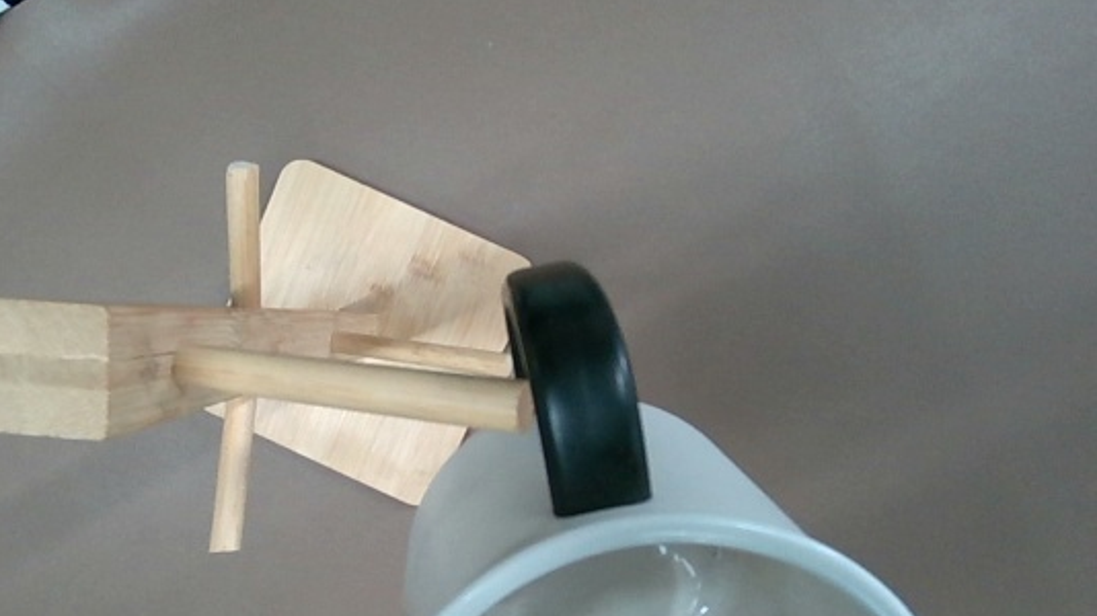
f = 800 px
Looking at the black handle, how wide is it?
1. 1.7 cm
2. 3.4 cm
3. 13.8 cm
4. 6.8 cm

1

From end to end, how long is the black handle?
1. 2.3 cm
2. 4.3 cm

2

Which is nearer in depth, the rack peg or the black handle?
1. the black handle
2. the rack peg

1

